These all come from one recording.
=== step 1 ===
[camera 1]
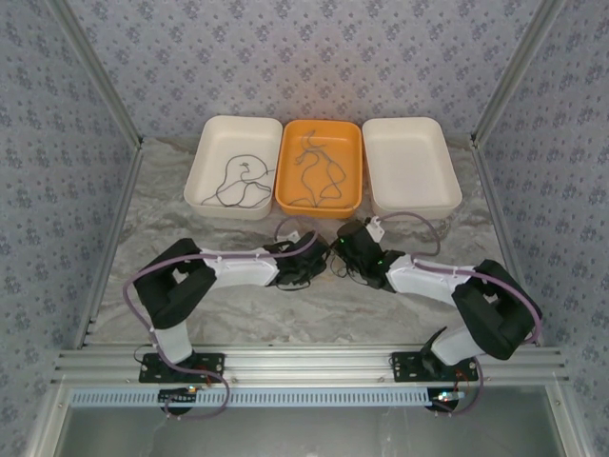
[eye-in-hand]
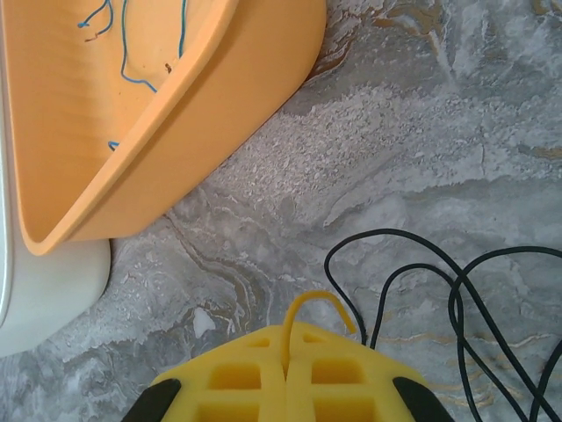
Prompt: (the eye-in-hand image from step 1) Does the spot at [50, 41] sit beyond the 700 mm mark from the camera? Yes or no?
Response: no

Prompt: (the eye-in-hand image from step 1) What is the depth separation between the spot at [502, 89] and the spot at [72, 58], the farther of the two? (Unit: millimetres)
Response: 196 mm

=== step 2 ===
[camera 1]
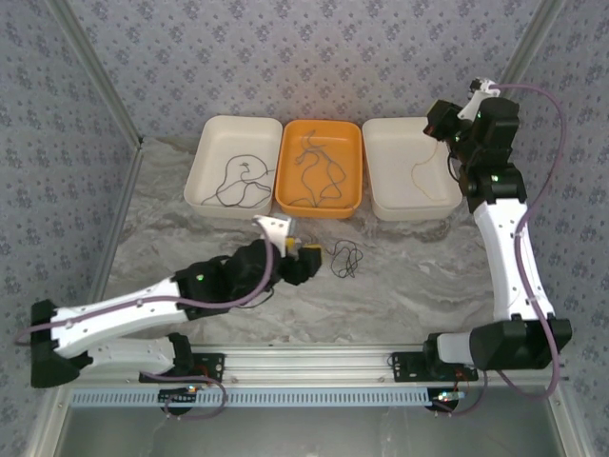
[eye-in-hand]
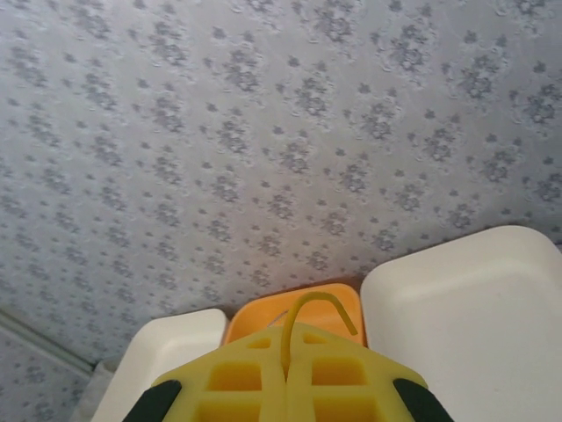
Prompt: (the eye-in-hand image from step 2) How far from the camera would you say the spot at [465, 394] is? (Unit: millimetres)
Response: 421 mm

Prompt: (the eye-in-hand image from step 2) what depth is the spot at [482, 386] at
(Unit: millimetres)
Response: 418 mm

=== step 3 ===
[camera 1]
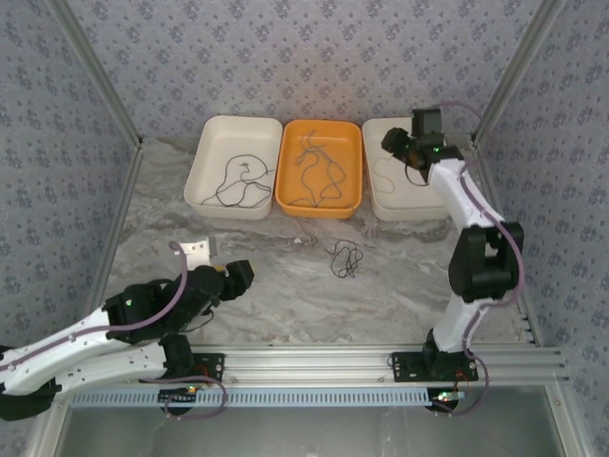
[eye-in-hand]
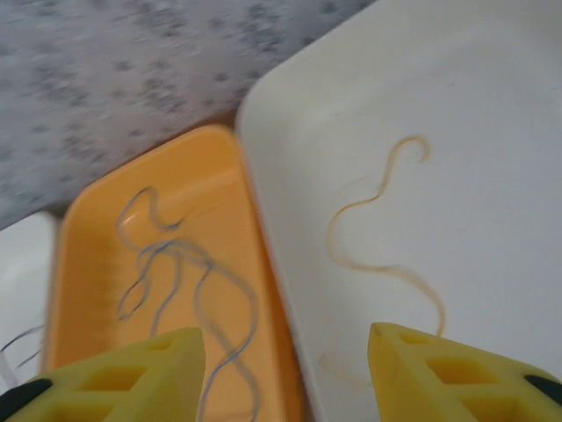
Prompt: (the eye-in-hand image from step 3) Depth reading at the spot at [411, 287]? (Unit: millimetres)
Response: 269 mm

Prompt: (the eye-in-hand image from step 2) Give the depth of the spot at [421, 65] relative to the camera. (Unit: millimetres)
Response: 374 mm

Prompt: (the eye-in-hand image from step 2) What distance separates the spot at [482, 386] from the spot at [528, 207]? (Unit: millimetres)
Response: 250 mm

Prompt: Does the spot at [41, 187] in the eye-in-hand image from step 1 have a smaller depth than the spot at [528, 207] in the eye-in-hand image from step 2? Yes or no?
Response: yes

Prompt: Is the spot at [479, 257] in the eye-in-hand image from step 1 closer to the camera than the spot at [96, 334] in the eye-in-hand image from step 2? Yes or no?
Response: yes

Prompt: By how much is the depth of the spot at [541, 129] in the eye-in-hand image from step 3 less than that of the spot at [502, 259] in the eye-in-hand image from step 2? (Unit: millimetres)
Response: 237 mm

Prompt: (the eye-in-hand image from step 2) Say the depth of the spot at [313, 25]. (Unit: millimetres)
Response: 359 mm

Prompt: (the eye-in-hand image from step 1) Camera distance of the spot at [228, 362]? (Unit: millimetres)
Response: 72 mm

